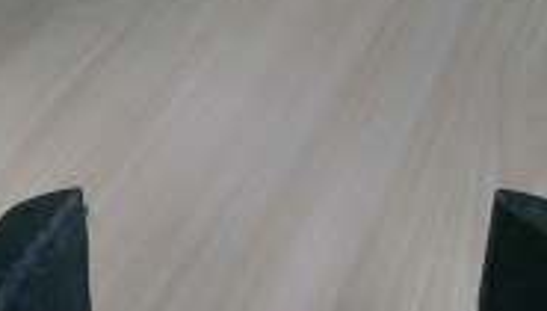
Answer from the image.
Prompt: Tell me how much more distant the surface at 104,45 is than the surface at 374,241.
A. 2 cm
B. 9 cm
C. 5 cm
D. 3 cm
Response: C.

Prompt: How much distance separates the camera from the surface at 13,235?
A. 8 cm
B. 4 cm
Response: A.

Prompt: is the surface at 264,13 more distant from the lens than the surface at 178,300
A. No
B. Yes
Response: B.

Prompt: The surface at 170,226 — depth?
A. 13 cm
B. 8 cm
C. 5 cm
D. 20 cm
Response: D.

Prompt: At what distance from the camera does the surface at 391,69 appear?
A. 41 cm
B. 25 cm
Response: B.

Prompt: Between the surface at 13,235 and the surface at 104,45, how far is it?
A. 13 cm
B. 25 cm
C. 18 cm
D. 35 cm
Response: C.

